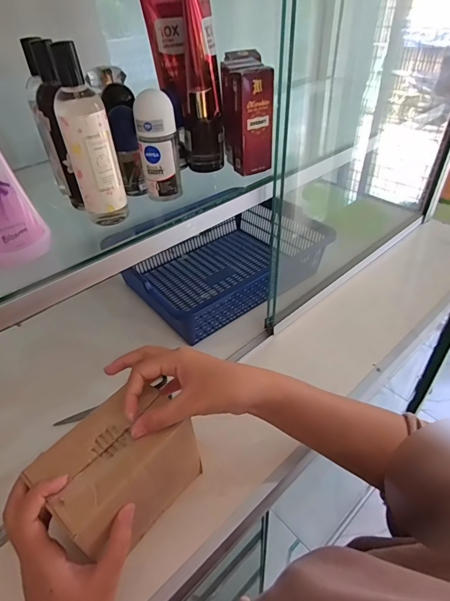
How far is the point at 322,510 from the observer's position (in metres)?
1.273

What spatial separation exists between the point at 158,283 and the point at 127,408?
0.374 meters

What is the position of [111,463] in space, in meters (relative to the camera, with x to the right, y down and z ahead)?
(-0.100, 0.143, 0.321)

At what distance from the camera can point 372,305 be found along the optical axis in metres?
0.706

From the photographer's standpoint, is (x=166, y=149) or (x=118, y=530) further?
(x=166, y=149)

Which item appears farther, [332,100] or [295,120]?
[295,120]

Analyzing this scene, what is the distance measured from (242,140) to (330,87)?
4.576 feet

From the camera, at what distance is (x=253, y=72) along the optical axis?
0.375 metres

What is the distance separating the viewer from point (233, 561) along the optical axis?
21.91 inches

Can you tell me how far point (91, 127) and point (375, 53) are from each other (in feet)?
5.388

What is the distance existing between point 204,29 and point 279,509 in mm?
1403

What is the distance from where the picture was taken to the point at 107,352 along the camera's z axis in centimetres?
58.6

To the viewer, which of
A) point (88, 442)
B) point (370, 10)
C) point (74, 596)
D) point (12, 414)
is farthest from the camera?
point (370, 10)

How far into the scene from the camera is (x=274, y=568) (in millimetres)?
1243

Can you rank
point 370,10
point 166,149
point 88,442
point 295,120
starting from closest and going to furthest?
1. point 88,442
2. point 166,149
3. point 370,10
4. point 295,120

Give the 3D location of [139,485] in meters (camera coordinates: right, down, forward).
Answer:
(-0.075, 0.162, 0.321)

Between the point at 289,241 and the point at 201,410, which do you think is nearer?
the point at 201,410

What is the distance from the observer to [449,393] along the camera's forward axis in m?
1.773

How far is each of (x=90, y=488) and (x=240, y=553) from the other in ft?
1.223

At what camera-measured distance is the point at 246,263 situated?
0.729 metres

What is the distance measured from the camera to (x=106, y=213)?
0.357 m

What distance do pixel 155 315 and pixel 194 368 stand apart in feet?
0.996

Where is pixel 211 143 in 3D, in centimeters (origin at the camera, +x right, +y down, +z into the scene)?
(-1.6, -19.0, 44.3)
